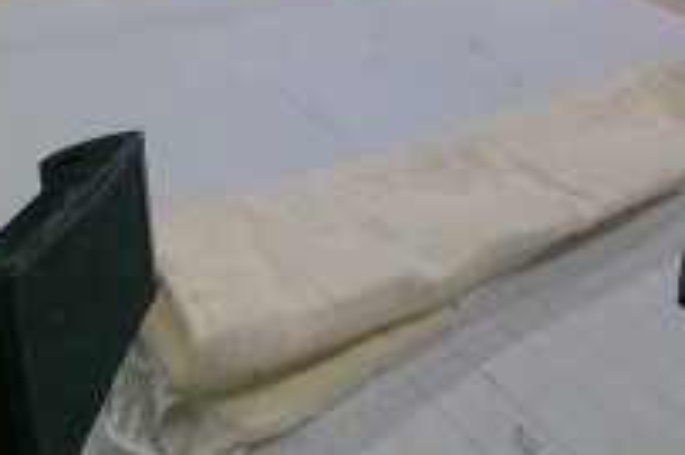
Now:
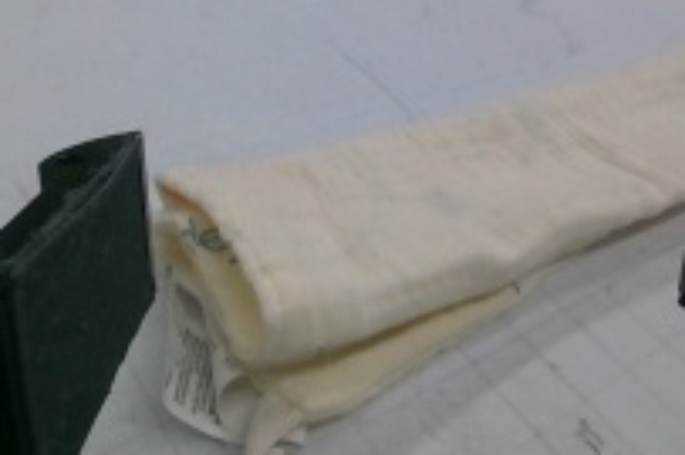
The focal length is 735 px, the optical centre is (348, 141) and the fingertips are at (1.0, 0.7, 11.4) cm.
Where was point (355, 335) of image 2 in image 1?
[286, 355]
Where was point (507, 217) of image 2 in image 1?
[439, 238]
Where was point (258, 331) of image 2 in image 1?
[188, 356]
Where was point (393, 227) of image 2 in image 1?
[325, 254]
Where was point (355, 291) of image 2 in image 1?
[284, 313]
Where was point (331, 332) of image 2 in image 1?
[260, 352]
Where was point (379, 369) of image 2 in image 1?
[316, 389]
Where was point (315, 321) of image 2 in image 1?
[244, 343]
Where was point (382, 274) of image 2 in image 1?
[312, 297]
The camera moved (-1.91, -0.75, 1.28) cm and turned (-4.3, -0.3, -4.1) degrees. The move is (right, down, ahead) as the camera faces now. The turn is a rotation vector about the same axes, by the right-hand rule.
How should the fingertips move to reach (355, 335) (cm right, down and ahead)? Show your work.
In image 1: (286, 355)
Lens distortion: small
Corrected for the turn = (286, 355) rotated by (4.3, 0.3, 4.1) degrees = (278, 292)
Disparity in x = 278 - 355 = -77 px
Pixels from centre = 278 - 348 = -70 px
Depth = (focal length * move right - pixels from centre * move ahead) / disparity = (735 * (-1.91) - (-70) * 1.28) / (-77) = (-1403.85 - (-89.6)) / (-77) = -1314.25 / (-77) = 17.1 cm
Right of the camera = (x - centre x) * depth / focal length = (355 - 348) * 17.1 / 735 = 0.2 cm
Down from the camera = (y - centre y) * depth / focal length = (335 - 141) * 17.1 / 735 = 4.5 cm
Offset = (right, down, depth) - fingertips = (0.2, 4.5, 17.1) - (1.0, 0.7, 11.4) = (-0.8, 3.8, 5.7) cm
Between the fingers? no
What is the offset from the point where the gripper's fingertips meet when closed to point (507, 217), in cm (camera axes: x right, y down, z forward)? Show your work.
In image 1: (439, 238)
Lens distortion: small
Corrected for the turn = (439, 238) rotated by (4.3, 0.3, 4.1) degrees = (437, 189)
Disparity in x = 437 - 507 = -70 px
Pixels from centre = 437 - 348 = 89 px
Depth = (focal length * move right - pixels from centre * move ahead) / disparity = (735 * (-1.91) - 89 * 1.28) / (-70) = (-1403.85 - 113.92) / (-70) = -1517.77 / (-70) = 21.7 cm
Right of the camera = (x - centre x) * depth / focal length = (507 - 348) * 21.7 / 735 = 4.7 cm
Down from the camera = (y - centre y) * depth / focal length = (217 - 141) * 21.7 / 735 = 2.2 cm
Offset = (right, down, depth) - fingertips = (4.7, 2.2, 21.7) - (1.0, 0.7, 11.4) = (3.7, 1.5, 10.3) cm
Between the fingers? no
